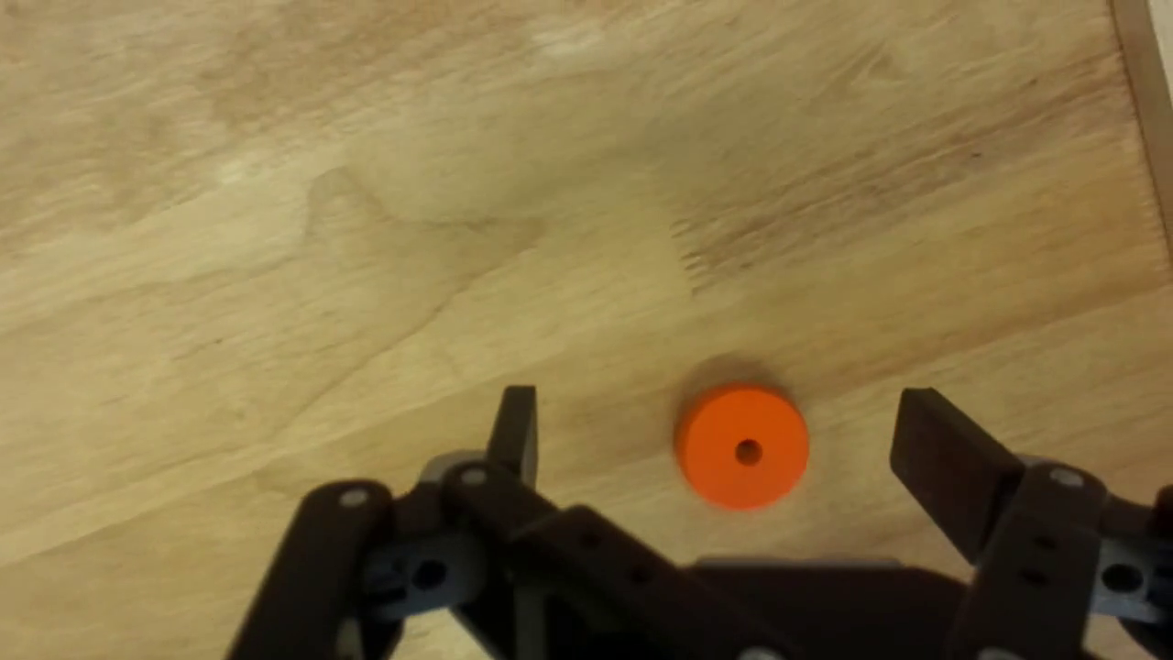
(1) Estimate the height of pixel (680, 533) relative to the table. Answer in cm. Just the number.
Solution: 0.0
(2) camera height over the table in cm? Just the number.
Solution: 19.1
